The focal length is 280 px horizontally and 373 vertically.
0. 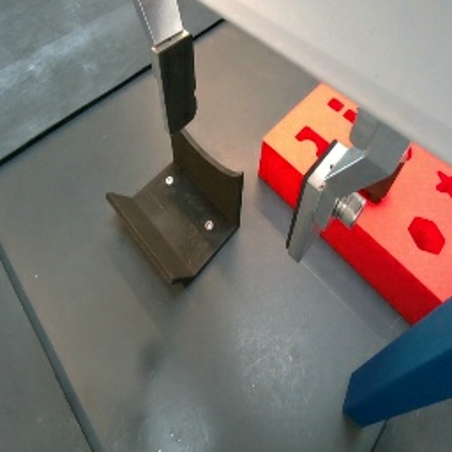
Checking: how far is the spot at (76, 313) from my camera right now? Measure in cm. ~29.8 centimetres
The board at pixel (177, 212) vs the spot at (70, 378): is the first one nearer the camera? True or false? false
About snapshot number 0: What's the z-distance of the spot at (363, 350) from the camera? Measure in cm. ~28.3 centimetres
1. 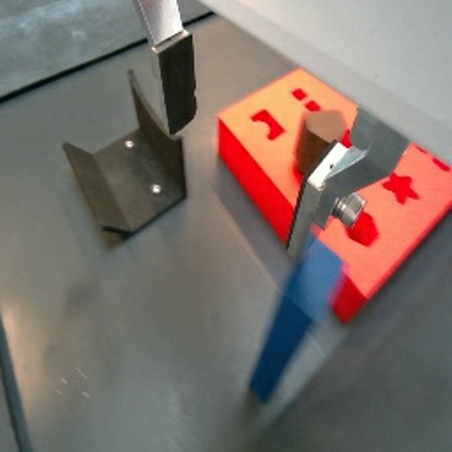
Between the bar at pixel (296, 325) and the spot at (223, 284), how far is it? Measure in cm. ~16.5 centimetres
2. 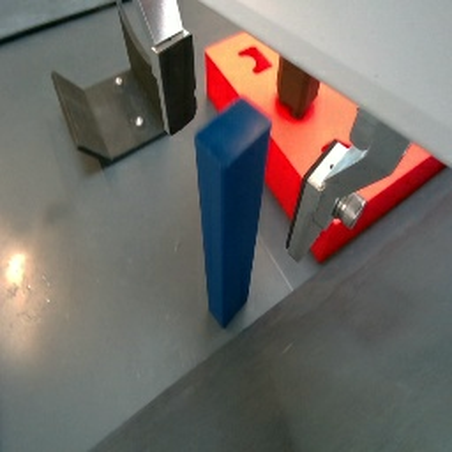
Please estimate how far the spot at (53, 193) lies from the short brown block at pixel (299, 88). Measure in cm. ~27.5 centimetres
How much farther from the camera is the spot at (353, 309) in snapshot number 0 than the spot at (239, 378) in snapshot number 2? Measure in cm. 11.9 centimetres
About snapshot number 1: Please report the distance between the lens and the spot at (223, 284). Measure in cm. ~30.0 centimetres
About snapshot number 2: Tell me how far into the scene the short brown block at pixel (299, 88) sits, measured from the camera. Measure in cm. ~25.6 centimetres
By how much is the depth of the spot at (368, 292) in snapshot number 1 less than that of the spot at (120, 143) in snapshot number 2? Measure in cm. 8.6 centimetres
